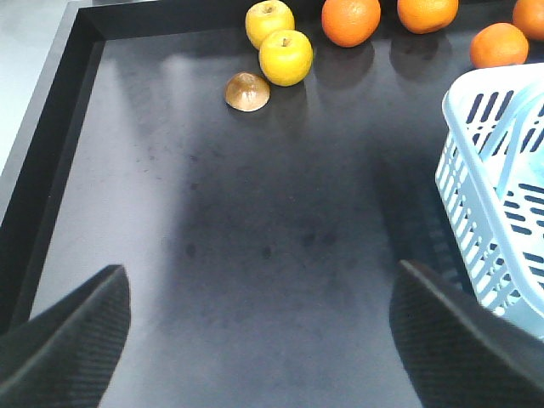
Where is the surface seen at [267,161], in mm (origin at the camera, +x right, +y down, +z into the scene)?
(10, -37, 572)

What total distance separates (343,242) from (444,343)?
405 mm

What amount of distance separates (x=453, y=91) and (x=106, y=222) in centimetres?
42.3

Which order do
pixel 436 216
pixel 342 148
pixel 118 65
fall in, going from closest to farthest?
pixel 436 216
pixel 342 148
pixel 118 65

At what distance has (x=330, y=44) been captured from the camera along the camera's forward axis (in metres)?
0.697

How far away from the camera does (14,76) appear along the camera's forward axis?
2.375 feet

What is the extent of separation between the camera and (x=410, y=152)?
0.562 m

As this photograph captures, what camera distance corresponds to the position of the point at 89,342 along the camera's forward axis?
9.6cm

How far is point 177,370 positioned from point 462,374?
390 millimetres

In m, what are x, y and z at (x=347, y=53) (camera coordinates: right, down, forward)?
(0.141, -0.220, 0.684)

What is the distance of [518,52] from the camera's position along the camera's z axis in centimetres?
59.2

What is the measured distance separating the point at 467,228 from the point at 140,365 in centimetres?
36.1

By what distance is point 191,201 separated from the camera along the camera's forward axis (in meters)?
0.544

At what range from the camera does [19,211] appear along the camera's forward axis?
506 millimetres

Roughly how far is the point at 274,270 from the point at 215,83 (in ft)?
1.090

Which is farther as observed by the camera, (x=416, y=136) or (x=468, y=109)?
(x=416, y=136)

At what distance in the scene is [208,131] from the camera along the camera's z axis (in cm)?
61.1

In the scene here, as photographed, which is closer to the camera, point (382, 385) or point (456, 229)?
point (382, 385)

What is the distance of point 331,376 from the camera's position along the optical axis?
414 millimetres

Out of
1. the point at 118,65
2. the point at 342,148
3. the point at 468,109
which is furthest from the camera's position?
the point at 118,65

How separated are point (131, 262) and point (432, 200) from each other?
0.368m

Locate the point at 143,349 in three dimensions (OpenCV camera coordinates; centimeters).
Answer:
(-12.0, 16.6, 44.1)

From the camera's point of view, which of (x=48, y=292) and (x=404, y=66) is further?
(x=404, y=66)
